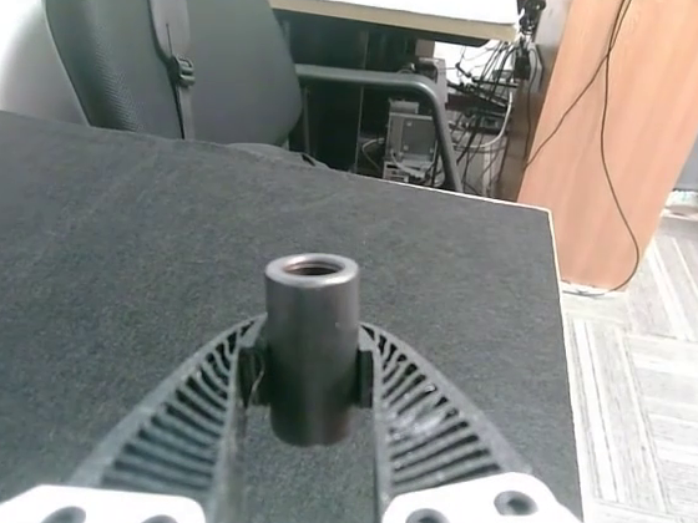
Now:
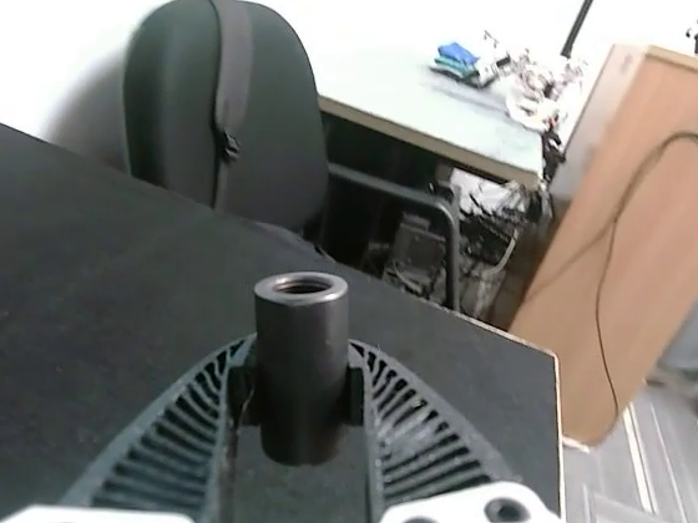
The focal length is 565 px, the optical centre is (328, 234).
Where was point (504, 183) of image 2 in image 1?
[483, 44]
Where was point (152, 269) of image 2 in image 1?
[119, 215]
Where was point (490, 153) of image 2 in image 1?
[461, 14]
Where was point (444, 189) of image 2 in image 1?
[425, 66]
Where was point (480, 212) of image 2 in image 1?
[469, 81]
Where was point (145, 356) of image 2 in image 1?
[127, 302]
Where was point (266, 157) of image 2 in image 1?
[225, 73]
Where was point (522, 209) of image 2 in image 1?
[511, 68]
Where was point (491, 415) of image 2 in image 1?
[488, 283]
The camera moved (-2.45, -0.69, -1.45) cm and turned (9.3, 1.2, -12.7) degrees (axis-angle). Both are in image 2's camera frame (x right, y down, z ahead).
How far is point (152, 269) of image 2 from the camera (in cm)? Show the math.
Same point in image 1: (119, 215)
Lens distortion: small
Without the rotation = (119, 215) rotated by (-9.3, -1.2, 12.7) degrees = (105, 259)
Disparity in x = 105 - 152 = -47 px
Pixels from centre = 105 - 328 = -223 px
Depth = (focal length * move right - pixels from centre * move ahead) / disparity = (565 * (-2.45) - (-223) * (-1.45)) / (-47) = (-1384.25 - 323.35) / (-47) = -1707.6 / (-47) = 36.3 cm
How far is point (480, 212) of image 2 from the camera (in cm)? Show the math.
Same point in image 1: (469, 81)
Lens distortion: small
Without the rotation = (469, 81) rotated by (-9.3, -1.2, 12.7) degrees = (472, 208)
Disparity in x = 472 - 480 = -8 px, too small to triangulate
Estimated depth ~ 134.2 cm
